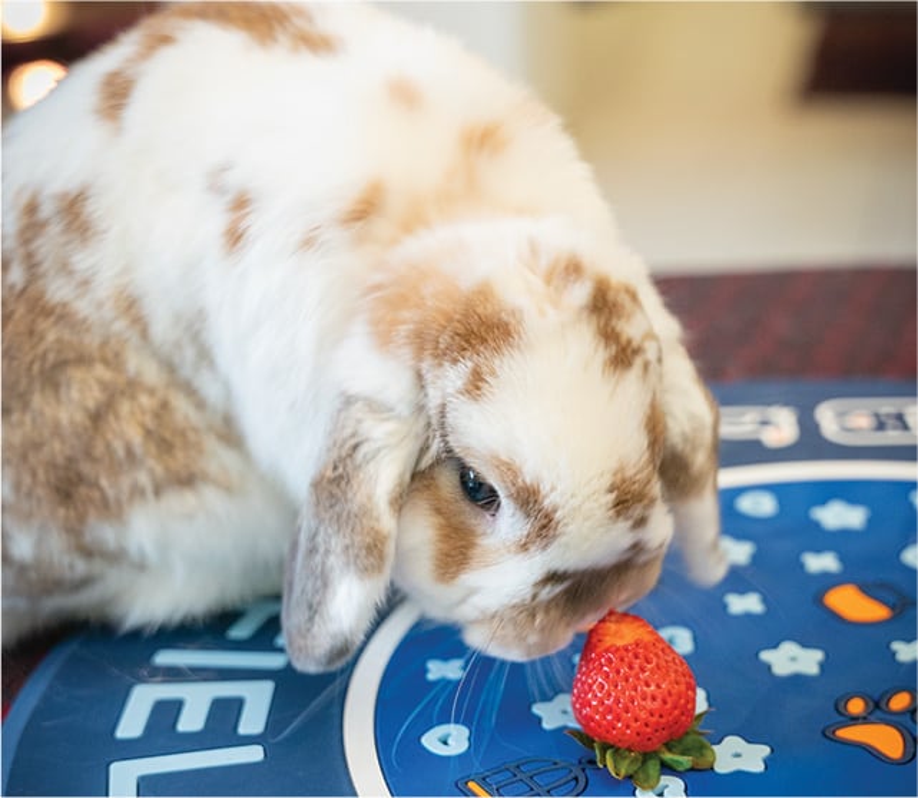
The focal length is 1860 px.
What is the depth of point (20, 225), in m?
0.533
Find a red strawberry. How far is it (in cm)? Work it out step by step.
Position in the image: (636, 702)
Edge pixels: (603, 618), (659, 780)
Size in the image = √((659 − 603)² + (780 − 618)²) = 171 px
Real size ≈ 4.4 cm
Depth = focal length × real size / size in the image = 1860 × 4.4 / 171 = 47.9 cm
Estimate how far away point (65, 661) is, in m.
0.544
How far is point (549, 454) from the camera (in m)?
0.448
